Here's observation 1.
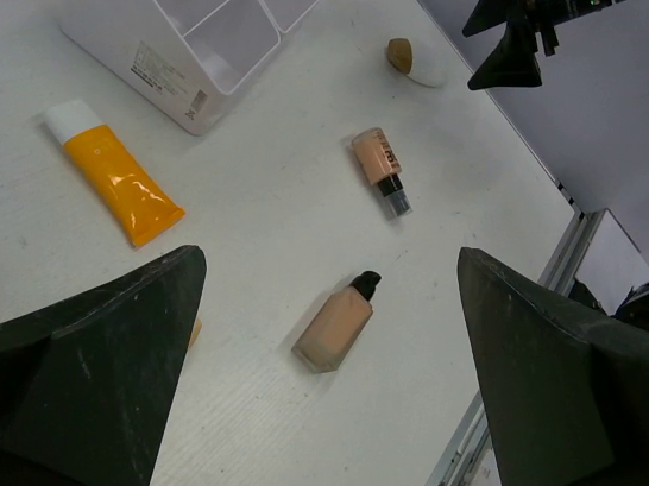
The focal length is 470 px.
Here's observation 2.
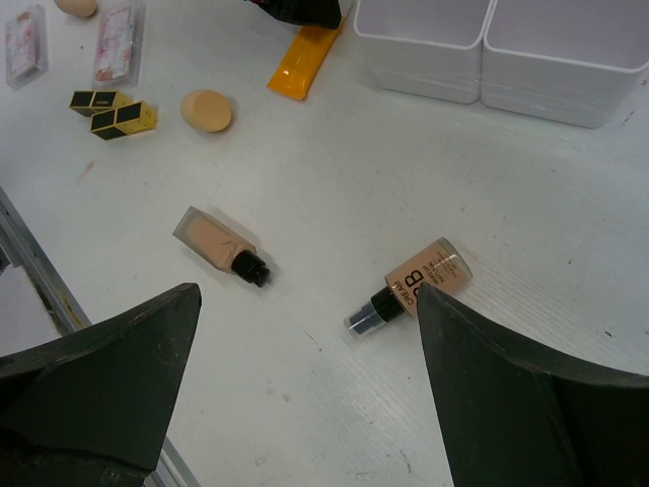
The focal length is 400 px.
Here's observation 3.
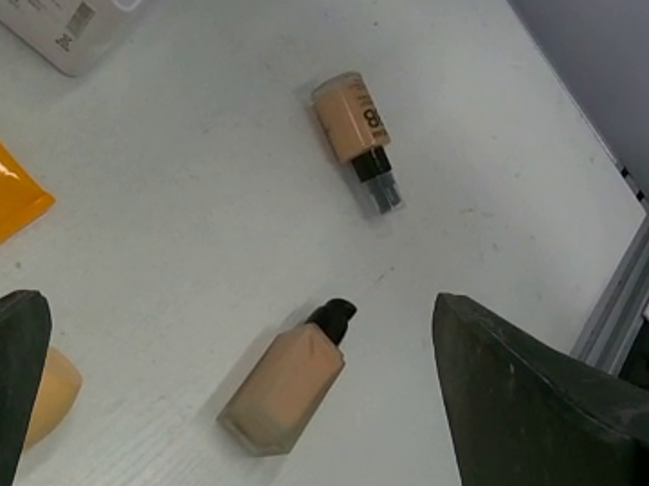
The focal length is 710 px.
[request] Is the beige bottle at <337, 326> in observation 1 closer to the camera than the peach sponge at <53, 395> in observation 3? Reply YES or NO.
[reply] NO
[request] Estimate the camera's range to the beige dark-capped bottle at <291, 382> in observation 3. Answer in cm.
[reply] 36.6 cm
